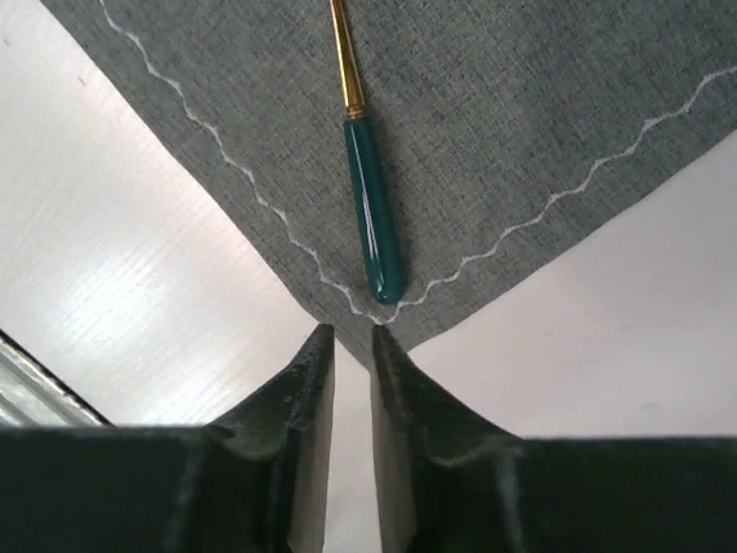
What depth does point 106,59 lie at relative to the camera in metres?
0.210

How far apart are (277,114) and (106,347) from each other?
0.168 metres

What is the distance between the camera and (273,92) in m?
0.206

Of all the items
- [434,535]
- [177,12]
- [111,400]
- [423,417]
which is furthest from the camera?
[111,400]

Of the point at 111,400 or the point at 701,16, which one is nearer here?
the point at 701,16

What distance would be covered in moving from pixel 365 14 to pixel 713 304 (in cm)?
18.9

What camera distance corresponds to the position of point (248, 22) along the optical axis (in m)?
0.196

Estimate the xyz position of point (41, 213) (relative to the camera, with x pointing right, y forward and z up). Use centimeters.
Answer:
(-16.4, 24.7, 3.2)

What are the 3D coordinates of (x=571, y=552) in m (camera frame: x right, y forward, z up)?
(0.012, 0.030, -0.016)

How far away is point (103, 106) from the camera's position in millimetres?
219

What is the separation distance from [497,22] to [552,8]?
1.9 centimetres

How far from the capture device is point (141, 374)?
28.2 centimetres

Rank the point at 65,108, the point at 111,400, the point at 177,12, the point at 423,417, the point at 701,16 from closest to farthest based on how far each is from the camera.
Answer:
1. the point at 423,417
2. the point at 701,16
3. the point at 177,12
4. the point at 65,108
5. the point at 111,400

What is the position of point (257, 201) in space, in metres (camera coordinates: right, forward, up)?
(-0.051, 0.227, 0.034)

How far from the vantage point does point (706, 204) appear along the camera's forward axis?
0.661 feet

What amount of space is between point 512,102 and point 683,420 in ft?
0.574

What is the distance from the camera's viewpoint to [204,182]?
0.743 feet

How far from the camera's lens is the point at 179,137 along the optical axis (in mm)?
219

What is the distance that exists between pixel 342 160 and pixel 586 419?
0.572 ft

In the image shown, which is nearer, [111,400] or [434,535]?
[434,535]

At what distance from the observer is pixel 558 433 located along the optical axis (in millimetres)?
258

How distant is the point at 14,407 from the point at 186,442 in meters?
0.352
